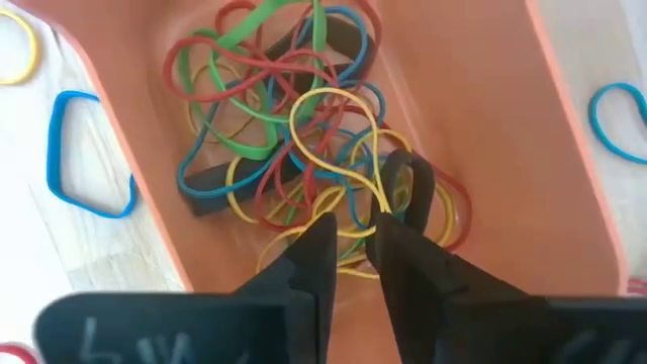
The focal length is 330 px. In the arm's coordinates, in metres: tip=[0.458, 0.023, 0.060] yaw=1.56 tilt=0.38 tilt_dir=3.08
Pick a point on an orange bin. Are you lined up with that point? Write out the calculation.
Orange bin: at (466, 76)
Spot straight below the gripper: (340, 219)
Offset right in the image ≈ 0.049 m
Offset up in the image ≈ 0.062 m
Image right, in the arm's axes = (cos(yaw), sin(yaw)) = (cos(1.56), sin(1.56)) = (0.011, 1.000)
Image up, in the arm's axes = (-sin(yaw), cos(yaw)) = (-1.000, 0.011)
Move = offset right · image right + offset up · image up = 0.049 · (0.011, 1.000) + 0.062 · (-1.000, 0.011) = (-0.061, 0.050) m
Target = tip + move = (0.458, 0.023) + (-0.061, 0.050) = (0.397, 0.073) m
Distance to move = √((-0.061)² + 0.050²) = 0.079 m
Lined up (within 0.02 m)? 0.079 ≥ 0.02, so no
